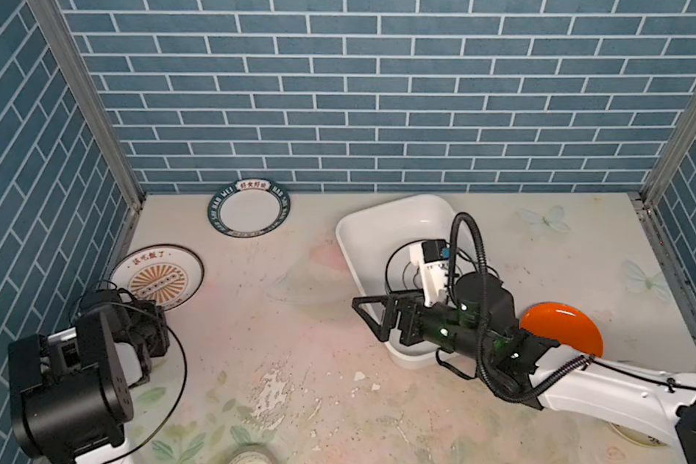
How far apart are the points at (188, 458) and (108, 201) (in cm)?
61.7
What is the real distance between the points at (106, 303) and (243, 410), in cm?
28.9
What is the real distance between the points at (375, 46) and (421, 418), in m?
0.67
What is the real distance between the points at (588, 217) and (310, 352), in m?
0.70
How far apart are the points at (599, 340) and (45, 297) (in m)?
0.99
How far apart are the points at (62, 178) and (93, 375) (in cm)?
61.1
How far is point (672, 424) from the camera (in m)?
0.47
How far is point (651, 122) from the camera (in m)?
1.14
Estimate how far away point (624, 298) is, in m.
1.08
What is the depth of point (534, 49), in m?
1.01
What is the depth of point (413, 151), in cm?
119.8
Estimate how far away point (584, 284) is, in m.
1.09
